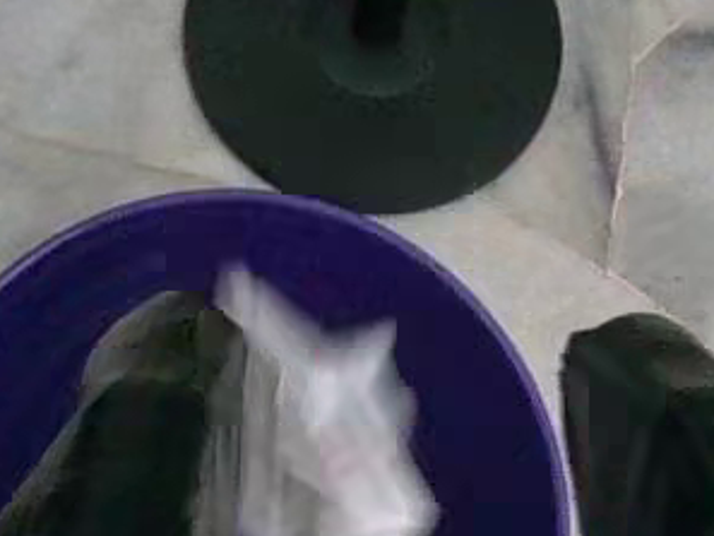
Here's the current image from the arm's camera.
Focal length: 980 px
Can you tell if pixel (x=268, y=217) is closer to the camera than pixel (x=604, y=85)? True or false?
true
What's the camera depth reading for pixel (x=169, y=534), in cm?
approx. 6.2 cm
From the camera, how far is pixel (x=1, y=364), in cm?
approx. 39.9 cm
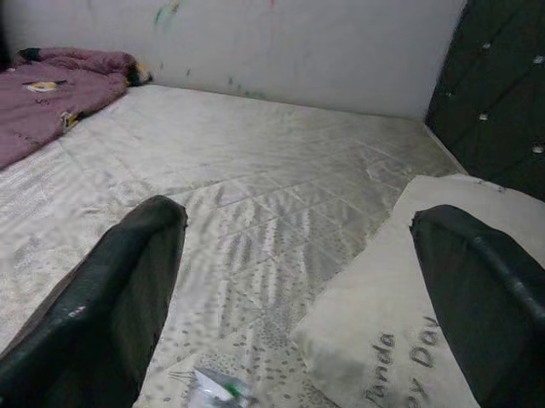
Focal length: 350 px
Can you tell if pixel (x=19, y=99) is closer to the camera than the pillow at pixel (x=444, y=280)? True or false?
false
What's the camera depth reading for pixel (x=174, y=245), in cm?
approx. 9.1 cm
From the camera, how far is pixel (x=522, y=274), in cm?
approx. 6.5 cm
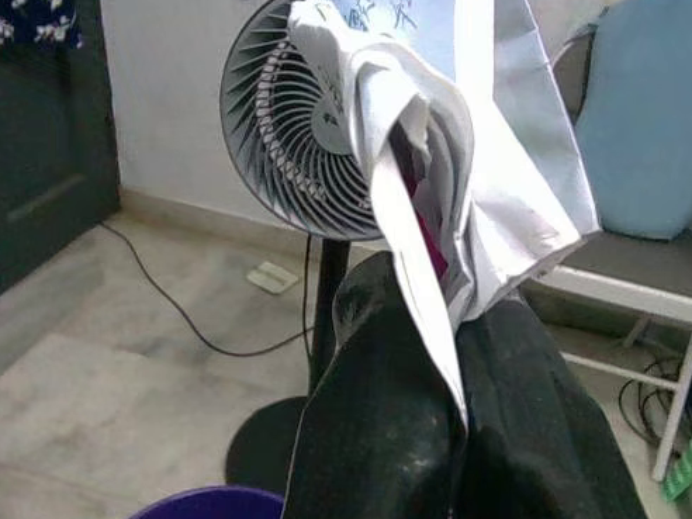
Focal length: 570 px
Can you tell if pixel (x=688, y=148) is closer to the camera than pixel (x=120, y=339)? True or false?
true
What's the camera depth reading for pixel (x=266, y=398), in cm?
approx. 108.3 cm
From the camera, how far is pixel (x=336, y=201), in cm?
approx. 60.6 cm
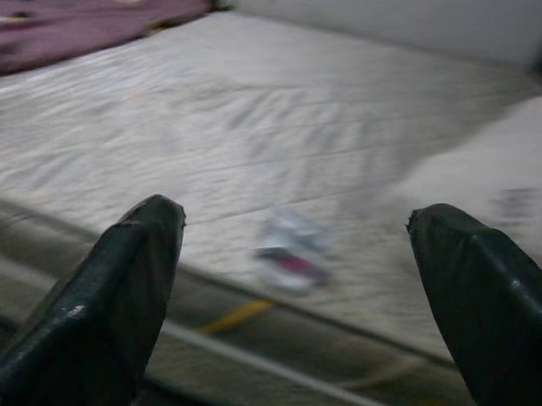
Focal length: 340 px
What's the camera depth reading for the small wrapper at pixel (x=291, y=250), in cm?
approx. 38.3 cm
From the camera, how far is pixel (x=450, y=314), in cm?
approx. 8.0 cm
